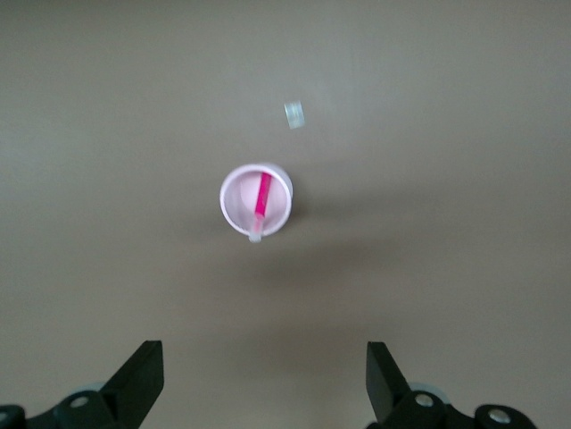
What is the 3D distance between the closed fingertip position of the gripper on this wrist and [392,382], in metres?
0.067

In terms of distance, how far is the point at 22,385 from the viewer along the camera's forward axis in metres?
0.634

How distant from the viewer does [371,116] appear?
486mm

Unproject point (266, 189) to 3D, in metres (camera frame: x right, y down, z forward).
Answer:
(-0.031, -0.040, 0.494)

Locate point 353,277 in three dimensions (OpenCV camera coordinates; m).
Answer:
(0.103, 0.093, 0.543)

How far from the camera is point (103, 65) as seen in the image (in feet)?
1.616

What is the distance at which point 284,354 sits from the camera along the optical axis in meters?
0.584

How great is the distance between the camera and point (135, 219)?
545 millimetres

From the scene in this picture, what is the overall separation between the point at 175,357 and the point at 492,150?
60.3 centimetres

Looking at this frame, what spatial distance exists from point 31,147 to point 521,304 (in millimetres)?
798

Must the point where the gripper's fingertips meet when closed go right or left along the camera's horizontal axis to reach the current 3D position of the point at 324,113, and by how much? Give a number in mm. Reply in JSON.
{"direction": "right", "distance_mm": 61}

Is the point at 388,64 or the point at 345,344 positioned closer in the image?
the point at 388,64

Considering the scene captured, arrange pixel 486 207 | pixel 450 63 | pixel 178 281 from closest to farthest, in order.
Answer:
pixel 450 63
pixel 486 207
pixel 178 281

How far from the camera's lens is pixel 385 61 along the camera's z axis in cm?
46.8

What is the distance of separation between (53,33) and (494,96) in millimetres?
624

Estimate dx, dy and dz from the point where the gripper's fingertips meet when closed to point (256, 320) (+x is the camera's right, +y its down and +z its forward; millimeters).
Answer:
(-42, 106, 408)

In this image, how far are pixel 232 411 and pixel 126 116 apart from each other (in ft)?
1.732

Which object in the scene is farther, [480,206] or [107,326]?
[107,326]

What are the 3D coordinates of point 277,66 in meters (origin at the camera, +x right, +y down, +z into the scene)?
(-0.014, -0.210, 0.478)

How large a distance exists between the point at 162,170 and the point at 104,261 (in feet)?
0.611

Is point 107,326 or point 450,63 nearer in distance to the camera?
point 450,63

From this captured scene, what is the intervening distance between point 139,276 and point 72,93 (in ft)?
0.969

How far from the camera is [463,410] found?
0.584m

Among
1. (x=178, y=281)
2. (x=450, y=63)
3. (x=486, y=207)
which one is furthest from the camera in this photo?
(x=178, y=281)

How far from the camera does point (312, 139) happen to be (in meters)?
0.499

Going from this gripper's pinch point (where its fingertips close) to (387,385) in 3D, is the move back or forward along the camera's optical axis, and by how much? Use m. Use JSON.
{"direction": "back", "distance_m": 0.049}

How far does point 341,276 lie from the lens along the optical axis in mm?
545
